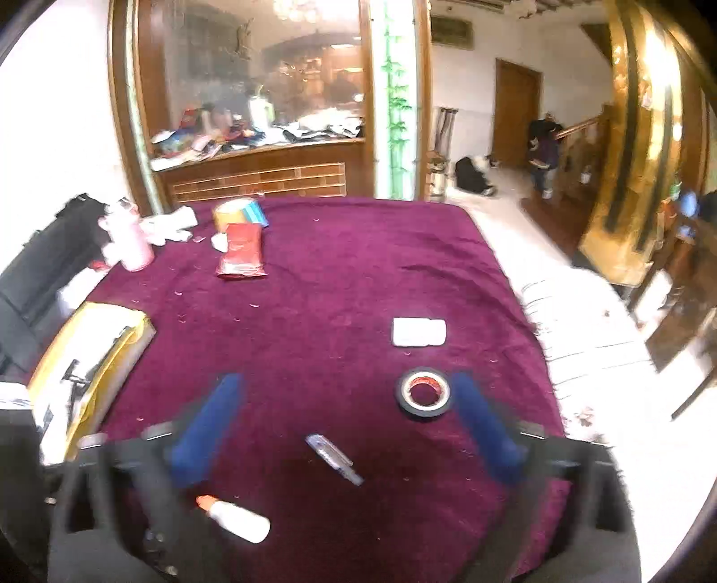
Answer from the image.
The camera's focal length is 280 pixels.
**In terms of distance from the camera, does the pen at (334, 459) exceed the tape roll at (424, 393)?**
no

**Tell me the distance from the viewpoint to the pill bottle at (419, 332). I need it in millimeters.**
around 309 mm

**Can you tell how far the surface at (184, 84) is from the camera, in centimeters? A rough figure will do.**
around 100 cm

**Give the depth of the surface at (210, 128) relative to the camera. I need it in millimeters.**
around 1175 mm

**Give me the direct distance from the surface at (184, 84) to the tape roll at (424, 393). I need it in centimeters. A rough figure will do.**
around 176 cm

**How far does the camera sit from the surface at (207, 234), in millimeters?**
around 587 mm

